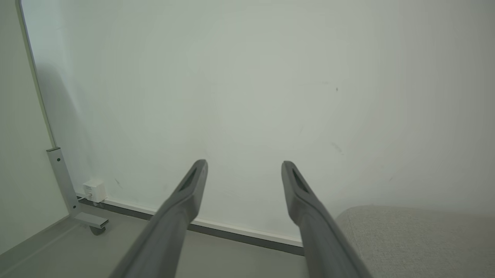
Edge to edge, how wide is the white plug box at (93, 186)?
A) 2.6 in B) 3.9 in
B

